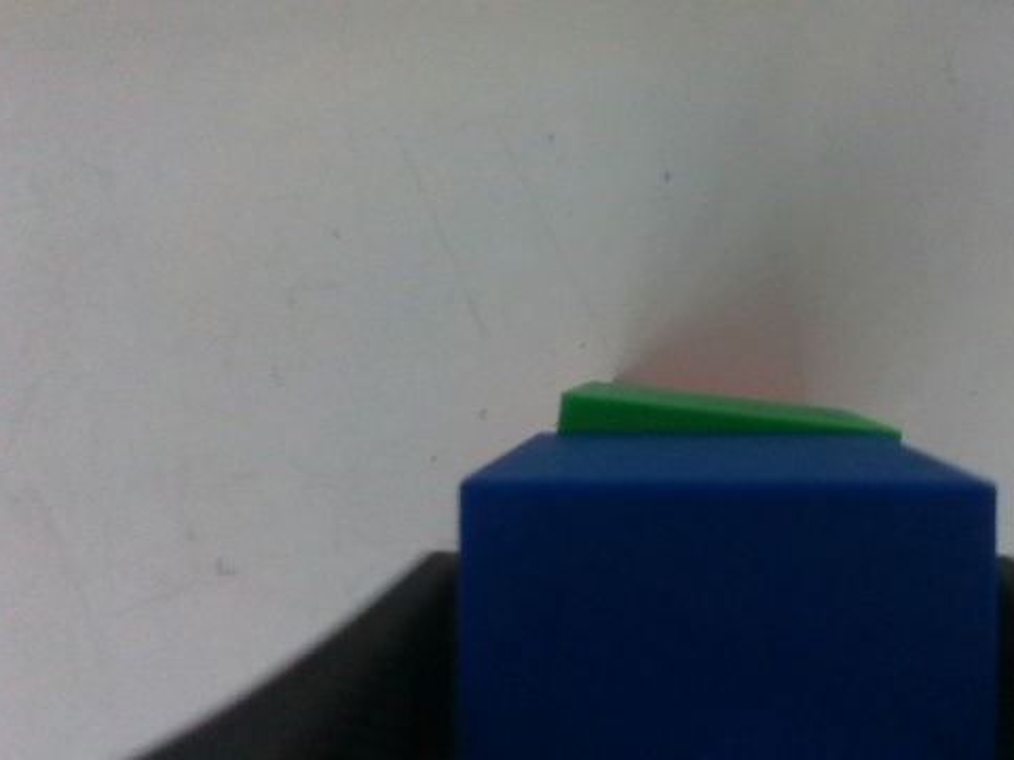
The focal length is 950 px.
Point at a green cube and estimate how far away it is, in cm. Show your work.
Position in the image: (721, 412)
Opposite edges: (561, 408), (859, 414)
Size in the image = sqrt((859 - 561)^2 + (414 - 408)^2) = 298 px
Real size ≈ 7.2 cm
Distance = focal length * real size / size in the image = 950 * 7.2 / 298 = 23.0 cm
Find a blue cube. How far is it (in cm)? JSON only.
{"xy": [725, 615], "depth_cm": 10.6}
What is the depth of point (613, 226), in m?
0.233
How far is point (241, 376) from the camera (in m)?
0.229
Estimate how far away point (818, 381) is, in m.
0.234
